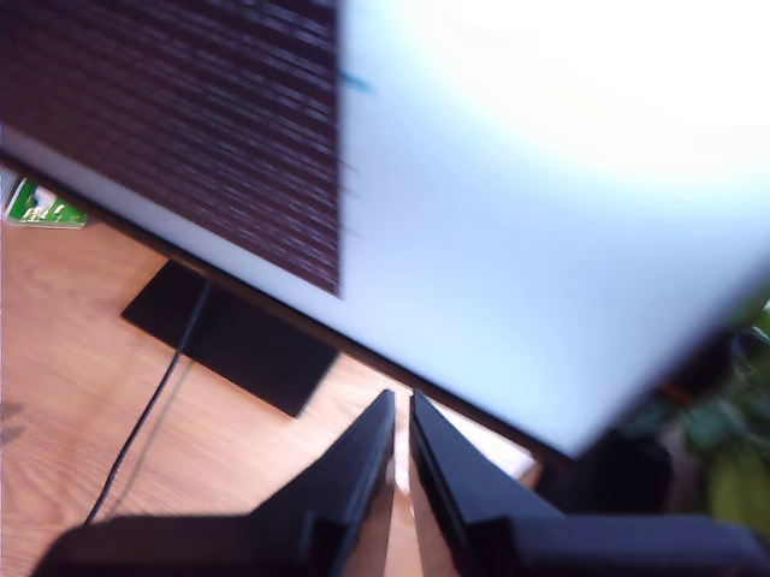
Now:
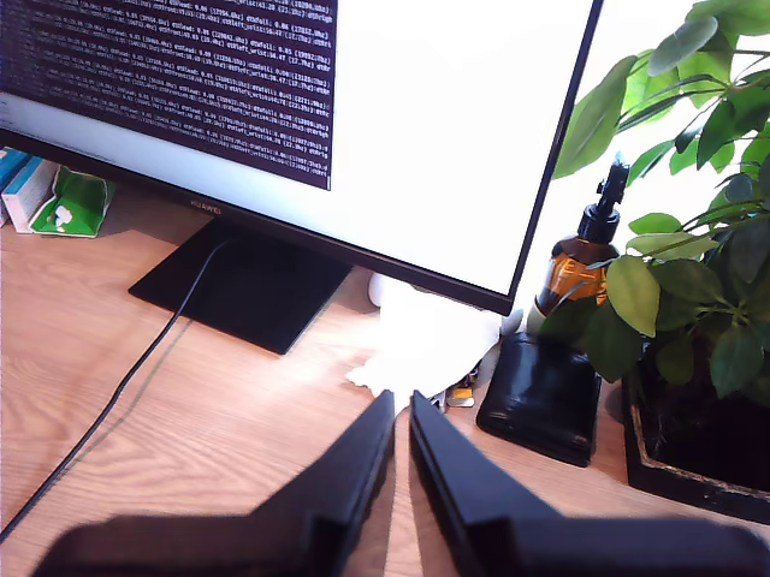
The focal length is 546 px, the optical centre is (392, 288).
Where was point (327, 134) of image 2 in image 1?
[336, 248]
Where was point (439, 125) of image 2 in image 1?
[498, 289]
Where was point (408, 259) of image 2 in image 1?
[443, 385]
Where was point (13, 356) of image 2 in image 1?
[1, 405]
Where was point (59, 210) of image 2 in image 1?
[38, 192]
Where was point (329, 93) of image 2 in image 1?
[334, 208]
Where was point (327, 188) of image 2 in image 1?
[339, 296]
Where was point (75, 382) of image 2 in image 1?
[67, 446]
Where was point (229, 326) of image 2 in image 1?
[235, 374]
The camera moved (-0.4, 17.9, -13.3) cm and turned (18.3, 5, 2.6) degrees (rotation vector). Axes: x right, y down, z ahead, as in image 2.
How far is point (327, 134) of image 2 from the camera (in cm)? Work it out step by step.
Same point in image 1: (336, 248)
Lens distortion: small
With the camera's turn undone = (336, 248) rotated by (-18.3, -5, -2.6) degrees = (287, 430)
Parallax in y = 430 - 134 = 296 px
Pixels from centre = 430 - 288 = 142 px
Depth = (focal length × move down - pixels from centre × move ahead) / parallax = (546 × 17.9 - 142 × (-13.3)) / 296 = (9773.4 - (-1888.6)) / 296 = 11662 / 296 = 39.4 cm
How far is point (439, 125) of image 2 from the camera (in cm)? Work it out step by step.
Same point in image 1: (498, 289)
Lens distortion: small
With the camera's turn undone = (498, 289) rotated by (-18.3, -5, -2.6) degrees = (457, 464)
Parallax in y = 464 - 125 = 339 px
Pixels from centre = 464 - 288 = 176 px
Depth = (focal length × move down - pixels from centre × move ahead) / parallax = (546 × 17.9 - 176 × (-13.3)) / 339 = (9773.4 - (-2340.8)) / 339 = 12114.2 / 339 = 35.7 cm
